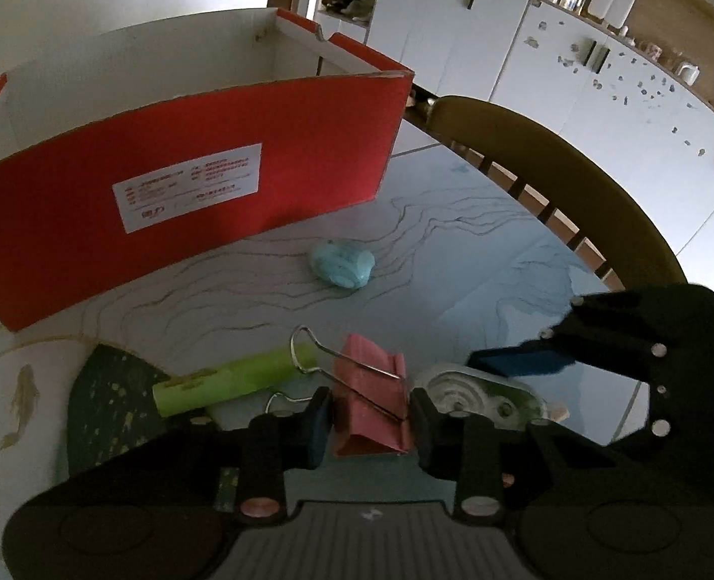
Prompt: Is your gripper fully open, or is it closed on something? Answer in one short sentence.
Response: It is closed on something held between its fingers.

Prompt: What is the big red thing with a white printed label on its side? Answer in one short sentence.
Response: It is an open cardboard box.

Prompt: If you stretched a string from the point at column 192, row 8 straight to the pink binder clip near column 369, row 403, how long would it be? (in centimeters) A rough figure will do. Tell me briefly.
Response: Roughly 117 cm in a straight line.

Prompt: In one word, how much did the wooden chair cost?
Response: Unknown

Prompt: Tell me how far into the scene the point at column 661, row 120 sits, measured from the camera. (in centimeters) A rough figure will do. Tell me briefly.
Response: Roughly 110 cm from the viewpoint.

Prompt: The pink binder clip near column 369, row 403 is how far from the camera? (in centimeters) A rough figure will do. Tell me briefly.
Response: 15 cm or so.

